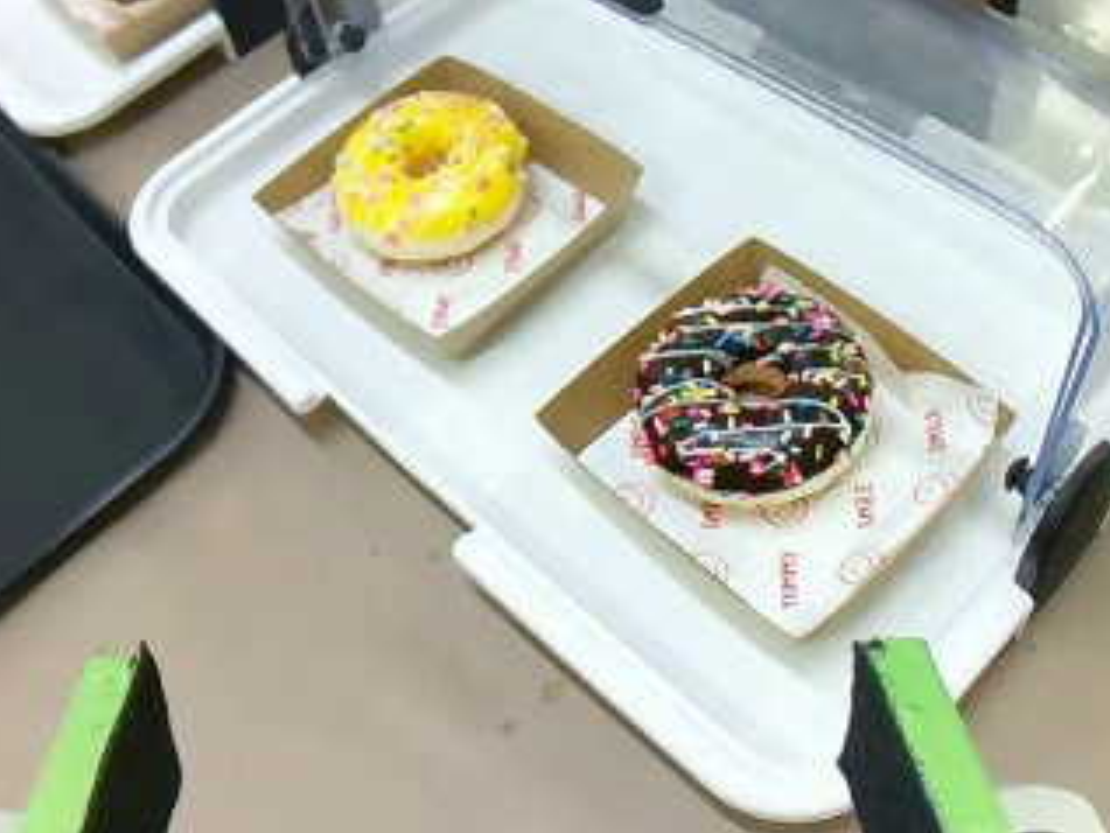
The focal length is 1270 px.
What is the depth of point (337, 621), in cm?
48.4
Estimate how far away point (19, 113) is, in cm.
67.8
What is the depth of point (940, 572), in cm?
45.0
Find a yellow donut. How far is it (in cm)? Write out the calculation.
Pixel: (428, 180)
Endpoints: (334, 176), (526, 176)
Apparent span = 526 - 334 = 192 px
Physical span ≈ 9.4 cm
Distance from the camera = focal length · physical span / apparent span = 1270 · 9.4 / 192 = 62.2 cm
